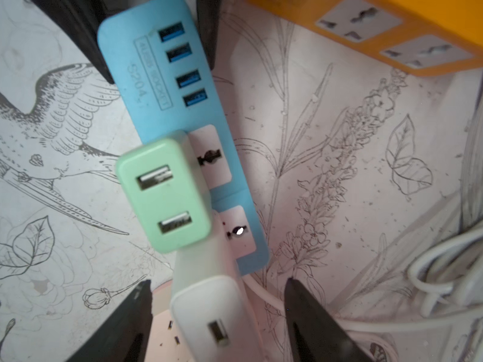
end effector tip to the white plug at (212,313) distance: 2.3 centimetres
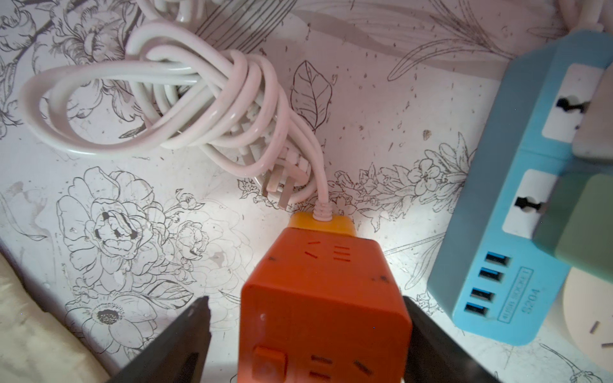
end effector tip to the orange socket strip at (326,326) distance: 2.5 centimetres
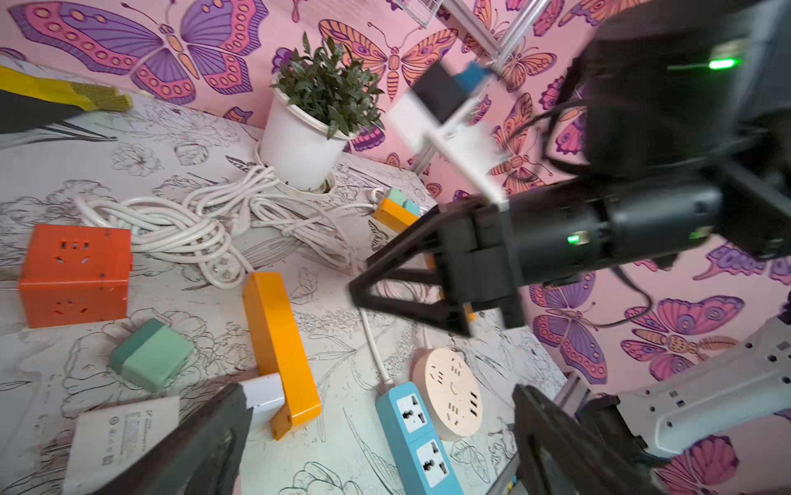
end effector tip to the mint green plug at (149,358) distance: 24.1 centimetres
